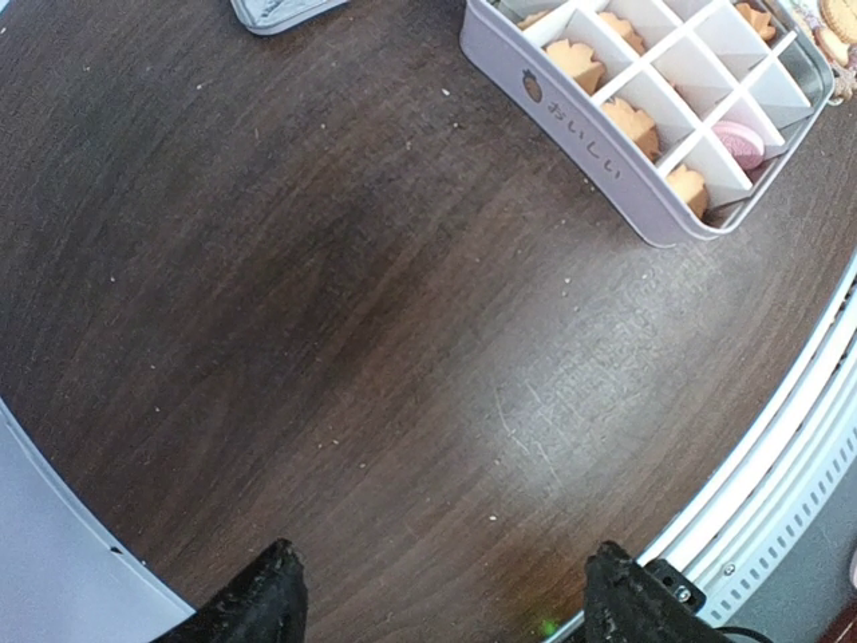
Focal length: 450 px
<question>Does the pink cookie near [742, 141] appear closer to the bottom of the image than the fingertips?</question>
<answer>No.</answer>
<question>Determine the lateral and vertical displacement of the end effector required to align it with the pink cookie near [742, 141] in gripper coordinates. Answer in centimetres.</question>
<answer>The gripper should go 16.5 centimetres right and 10.4 centimetres up.</answer>
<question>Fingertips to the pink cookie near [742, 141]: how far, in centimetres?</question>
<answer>I'd put it at 25.4 centimetres.</answer>
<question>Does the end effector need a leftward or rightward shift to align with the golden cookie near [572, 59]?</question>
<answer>Hmm, right.</answer>
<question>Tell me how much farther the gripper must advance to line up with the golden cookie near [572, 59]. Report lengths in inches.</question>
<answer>7.1 inches more.</answer>
